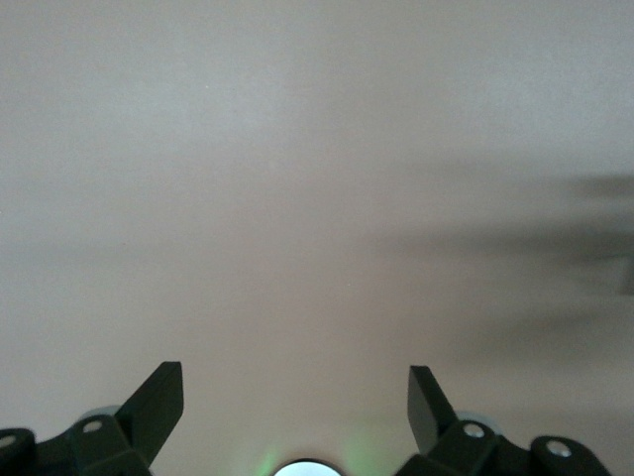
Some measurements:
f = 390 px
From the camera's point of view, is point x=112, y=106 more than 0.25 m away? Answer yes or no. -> yes
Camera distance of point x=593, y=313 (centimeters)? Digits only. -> 57.8
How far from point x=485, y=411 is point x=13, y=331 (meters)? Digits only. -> 0.806
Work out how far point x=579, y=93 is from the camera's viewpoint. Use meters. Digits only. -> 0.496
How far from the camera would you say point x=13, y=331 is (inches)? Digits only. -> 25.3
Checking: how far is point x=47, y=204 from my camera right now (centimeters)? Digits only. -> 57.8
